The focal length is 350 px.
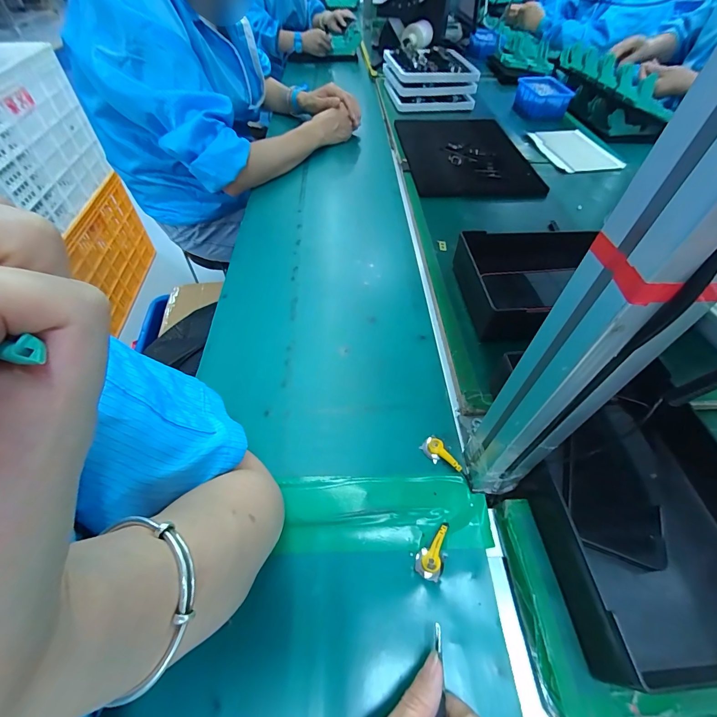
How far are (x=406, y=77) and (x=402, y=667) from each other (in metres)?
1.112

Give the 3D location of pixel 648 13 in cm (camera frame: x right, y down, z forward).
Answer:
(93.0, -110.6, 112.7)

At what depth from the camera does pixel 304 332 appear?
47.0 cm

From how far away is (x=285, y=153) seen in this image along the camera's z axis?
71.5cm

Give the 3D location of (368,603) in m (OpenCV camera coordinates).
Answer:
(0.008, 0.212, 0.304)

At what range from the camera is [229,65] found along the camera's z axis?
737 millimetres

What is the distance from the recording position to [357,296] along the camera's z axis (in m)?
0.535

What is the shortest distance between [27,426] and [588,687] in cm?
36.4

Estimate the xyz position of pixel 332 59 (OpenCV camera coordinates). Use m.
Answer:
(-0.090, -1.049, 1.232)

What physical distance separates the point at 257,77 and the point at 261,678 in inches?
42.24

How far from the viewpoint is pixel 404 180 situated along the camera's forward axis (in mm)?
713

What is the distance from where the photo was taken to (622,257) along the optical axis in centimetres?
15.4

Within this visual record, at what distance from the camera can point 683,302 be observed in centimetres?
14.9

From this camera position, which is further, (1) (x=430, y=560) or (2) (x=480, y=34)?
(2) (x=480, y=34)

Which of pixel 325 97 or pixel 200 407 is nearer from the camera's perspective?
pixel 200 407

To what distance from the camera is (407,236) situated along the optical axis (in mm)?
609

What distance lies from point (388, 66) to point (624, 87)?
594 mm

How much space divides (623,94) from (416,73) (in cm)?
48.7

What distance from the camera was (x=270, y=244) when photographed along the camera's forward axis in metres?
0.583

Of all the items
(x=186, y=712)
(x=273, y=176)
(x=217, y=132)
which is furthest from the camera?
(x=273, y=176)

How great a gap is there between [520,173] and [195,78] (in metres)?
0.625

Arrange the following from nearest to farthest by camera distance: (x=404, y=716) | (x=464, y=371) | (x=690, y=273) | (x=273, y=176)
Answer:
(x=690, y=273)
(x=404, y=716)
(x=464, y=371)
(x=273, y=176)

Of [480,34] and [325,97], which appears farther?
[480,34]
